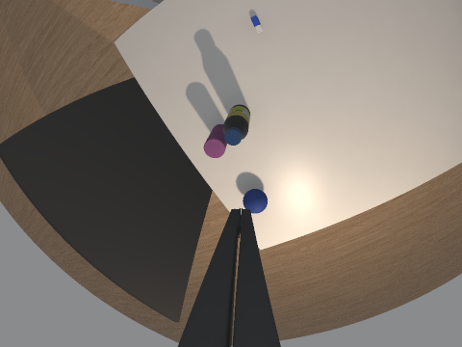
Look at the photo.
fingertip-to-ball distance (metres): 0.41
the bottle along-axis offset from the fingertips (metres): 0.27
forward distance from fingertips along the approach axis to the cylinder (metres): 0.29
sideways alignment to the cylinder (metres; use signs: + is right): -0.07
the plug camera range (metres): 0.38
